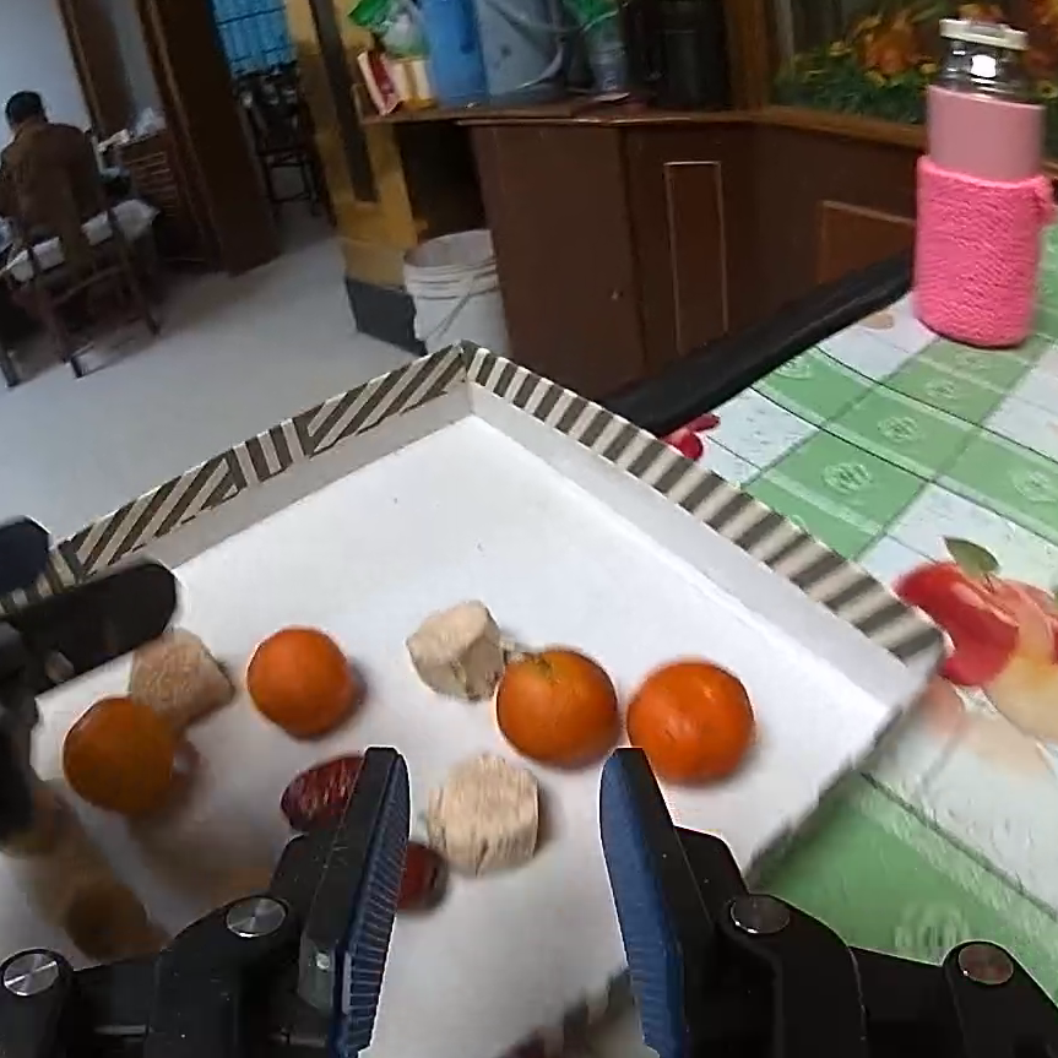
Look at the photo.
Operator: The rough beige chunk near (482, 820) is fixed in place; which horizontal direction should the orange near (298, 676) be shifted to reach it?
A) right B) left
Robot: A
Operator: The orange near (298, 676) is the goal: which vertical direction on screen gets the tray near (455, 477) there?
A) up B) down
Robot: B
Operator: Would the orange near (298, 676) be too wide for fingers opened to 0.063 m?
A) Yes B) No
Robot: B
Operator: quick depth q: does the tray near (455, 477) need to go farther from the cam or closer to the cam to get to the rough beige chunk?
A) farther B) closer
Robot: B
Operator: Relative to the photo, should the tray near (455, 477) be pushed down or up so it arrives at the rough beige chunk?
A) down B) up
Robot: A
